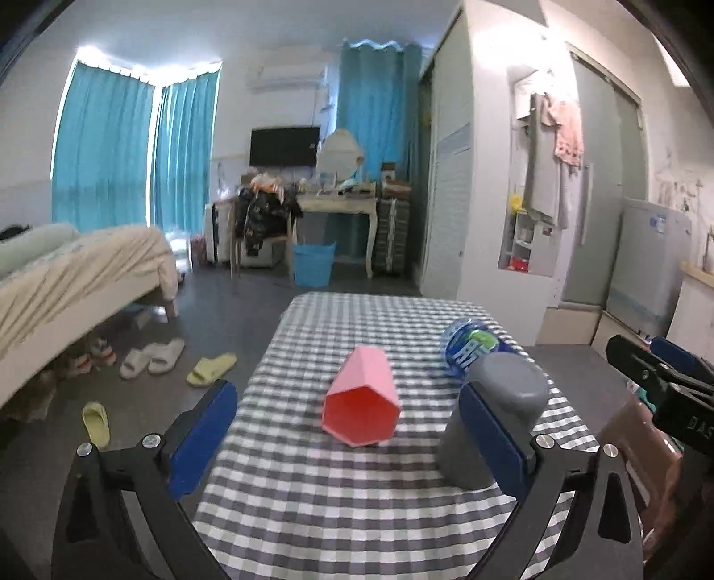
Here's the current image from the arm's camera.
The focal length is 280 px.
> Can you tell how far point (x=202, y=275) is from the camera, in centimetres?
About 234.6 cm
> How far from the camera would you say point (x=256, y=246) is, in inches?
About 67.2 in
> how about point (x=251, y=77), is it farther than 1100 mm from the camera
Yes
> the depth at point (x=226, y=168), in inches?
About 103.0 in
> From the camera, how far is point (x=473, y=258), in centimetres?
About 123.2 cm
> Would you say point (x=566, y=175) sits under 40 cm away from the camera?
No
